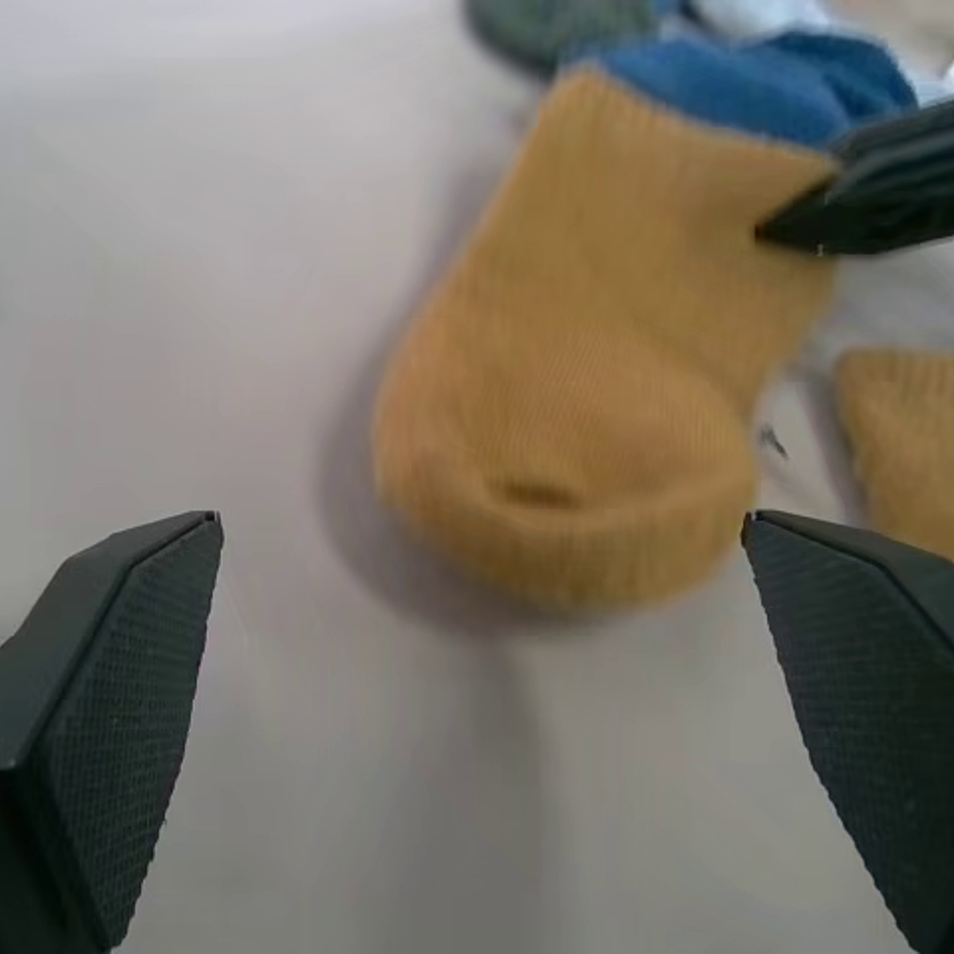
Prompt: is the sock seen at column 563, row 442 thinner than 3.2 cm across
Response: No.

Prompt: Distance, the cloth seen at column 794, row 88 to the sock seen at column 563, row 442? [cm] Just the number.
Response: 15.9

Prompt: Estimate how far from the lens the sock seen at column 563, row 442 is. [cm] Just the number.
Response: 14.7

